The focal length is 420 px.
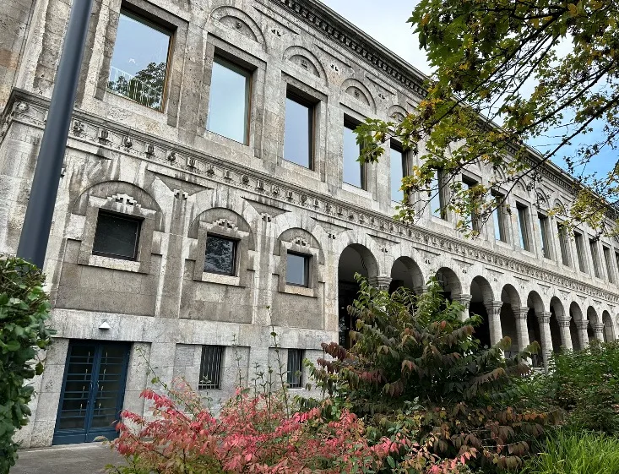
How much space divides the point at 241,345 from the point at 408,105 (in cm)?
1264

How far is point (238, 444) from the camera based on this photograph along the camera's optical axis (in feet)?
11.4

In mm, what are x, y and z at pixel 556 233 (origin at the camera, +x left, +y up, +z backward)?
(-15271, 209, -25844)

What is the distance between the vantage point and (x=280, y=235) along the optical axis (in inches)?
484

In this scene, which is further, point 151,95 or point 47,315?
point 151,95

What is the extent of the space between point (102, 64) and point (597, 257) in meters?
33.8

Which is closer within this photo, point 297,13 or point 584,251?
point 297,13

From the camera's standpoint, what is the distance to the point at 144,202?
9938 mm

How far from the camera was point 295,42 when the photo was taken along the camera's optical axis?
47.0 ft

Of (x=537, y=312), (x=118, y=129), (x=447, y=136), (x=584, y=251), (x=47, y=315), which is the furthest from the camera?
(x=584, y=251)

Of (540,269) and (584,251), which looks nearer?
(540,269)

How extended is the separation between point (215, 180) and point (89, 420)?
6233mm

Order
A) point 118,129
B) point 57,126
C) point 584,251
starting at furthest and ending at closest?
point 584,251 → point 118,129 → point 57,126

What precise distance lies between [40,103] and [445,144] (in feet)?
27.2

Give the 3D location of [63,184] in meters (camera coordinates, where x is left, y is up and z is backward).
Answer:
(5.18, 1.10, -8.80)

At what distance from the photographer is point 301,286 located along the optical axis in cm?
1264

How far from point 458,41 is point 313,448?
18.1ft

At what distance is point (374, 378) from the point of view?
18.5 ft

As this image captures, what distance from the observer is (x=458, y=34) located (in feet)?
19.5

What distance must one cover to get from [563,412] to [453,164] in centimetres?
443

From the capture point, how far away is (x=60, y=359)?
8195 millimetres

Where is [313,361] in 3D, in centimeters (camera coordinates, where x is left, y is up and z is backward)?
(-12, -362, -1216)

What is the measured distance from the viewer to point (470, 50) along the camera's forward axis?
621 cm
